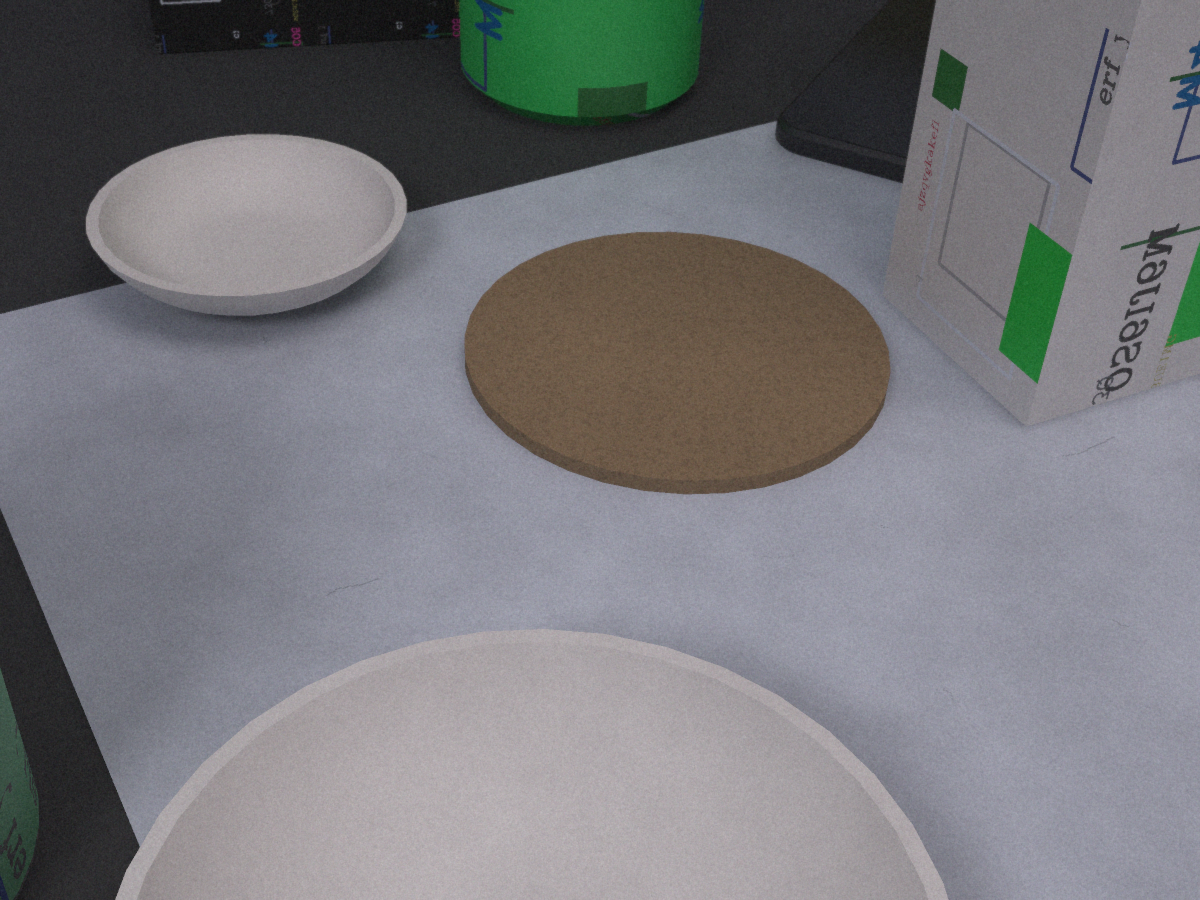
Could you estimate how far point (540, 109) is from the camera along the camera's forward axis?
0.47 metres

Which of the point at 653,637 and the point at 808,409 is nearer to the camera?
the point at 653,637

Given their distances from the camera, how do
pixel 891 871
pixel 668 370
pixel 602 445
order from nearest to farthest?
pixel 891 871, pixel 602 445, pixel 668 370

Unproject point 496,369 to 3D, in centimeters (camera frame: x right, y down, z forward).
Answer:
(-2.5, -1.9, 36.7)

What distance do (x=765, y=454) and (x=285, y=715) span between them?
0.14 meters

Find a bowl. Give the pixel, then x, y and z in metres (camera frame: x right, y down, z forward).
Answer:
(247,222), at (-0.094, -0.061, 0.414)

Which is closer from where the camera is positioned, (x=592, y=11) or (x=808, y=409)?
(x=808, y=409)

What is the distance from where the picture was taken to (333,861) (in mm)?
250

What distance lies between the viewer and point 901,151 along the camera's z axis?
0.45 metres

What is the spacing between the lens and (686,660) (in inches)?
10.20

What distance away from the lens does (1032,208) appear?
0.34 metres

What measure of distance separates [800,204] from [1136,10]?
0.15m

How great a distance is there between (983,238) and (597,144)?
145mm

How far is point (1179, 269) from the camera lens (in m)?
0.35

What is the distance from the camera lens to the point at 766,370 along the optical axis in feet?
1.22

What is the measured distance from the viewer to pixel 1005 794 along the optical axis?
279 mm

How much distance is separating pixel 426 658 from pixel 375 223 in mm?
177

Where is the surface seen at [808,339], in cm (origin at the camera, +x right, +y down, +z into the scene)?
(5.1, -2.7, 38.1)
